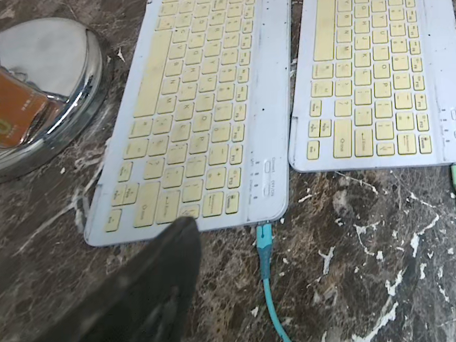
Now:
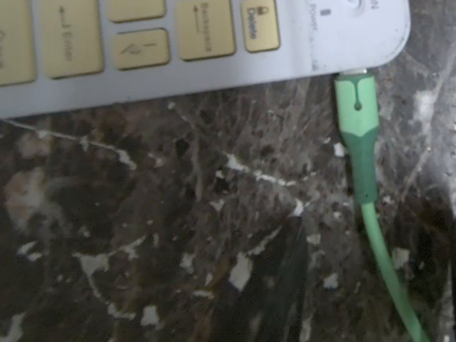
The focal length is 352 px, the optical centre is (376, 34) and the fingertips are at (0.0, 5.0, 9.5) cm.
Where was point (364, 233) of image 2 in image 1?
out of view
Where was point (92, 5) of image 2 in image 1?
[371, 133]
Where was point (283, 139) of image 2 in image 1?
[431, 188]
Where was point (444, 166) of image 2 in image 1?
out of view
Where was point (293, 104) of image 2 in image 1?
[434, 175]
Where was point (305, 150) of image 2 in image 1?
[439, 194]
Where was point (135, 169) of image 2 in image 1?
[377, 194]
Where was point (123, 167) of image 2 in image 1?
[373, 193]
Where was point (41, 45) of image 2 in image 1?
[355, 145]
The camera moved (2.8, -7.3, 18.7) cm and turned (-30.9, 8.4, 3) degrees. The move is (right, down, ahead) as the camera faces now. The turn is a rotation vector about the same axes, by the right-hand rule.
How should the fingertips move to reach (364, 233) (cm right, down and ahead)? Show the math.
Same point in image 1: out of view, so can't triangulate
Estimated depth ≈ 10.0 cm
Right of the camera ≈ -0.3 cm
Down from the camera ≈ 5.3 cm
From the fingertips = (right, down, depth) - fingertips = (-0.3, 5.3, 10.0) - (0.0, 5.0, 9.5) = (-0.3, 0.3, 0.5) cm
Would the fingertips close on that exact spot? yes
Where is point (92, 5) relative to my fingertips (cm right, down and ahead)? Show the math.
Same point in image 1: (371, 133)
Lens distortion: small
With the camera's turn undone = (371, 133) rotated by (30.9, -8.4, -3) degrees = (318, -60)
Shift in x = 318 - 92 = 226 px
Pixels from centre = 318 - 376 = -58 px
Depth = (focal length · move right - pixels from centre · move ahead) / shift = (352 · 2.8 - (-58) · 18.7) / 226 = (985.6 - (-1084.6)) / 226 = 2070.2 / 226 = 9.2 cm
Right of the camera = (x - centre x) · depth / focal length = (92 - 376) · 9.2 / 352 = -7.4 cm
Down from the camera = (y - centre y) · depth / focal length = (5 - 34) · 9.2 / 352 = -0.8 cm
From the fingertips = (right, down, depth) - fingertips = (-7.4, -0.8, 9.2) - (0.0, 5.0, 9.5) = (-7.4, -5.8, -0.3) cm
Would the fingertips close on that exact spot? no
